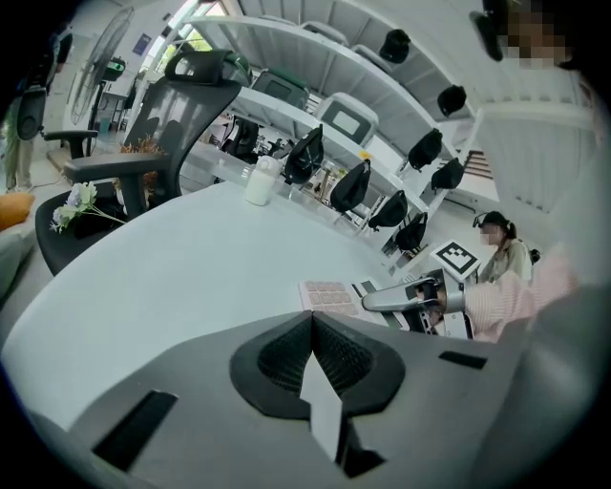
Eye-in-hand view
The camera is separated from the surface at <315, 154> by 21.2 in.
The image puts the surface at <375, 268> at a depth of 18.3 in.
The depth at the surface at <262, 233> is 11.2 in.
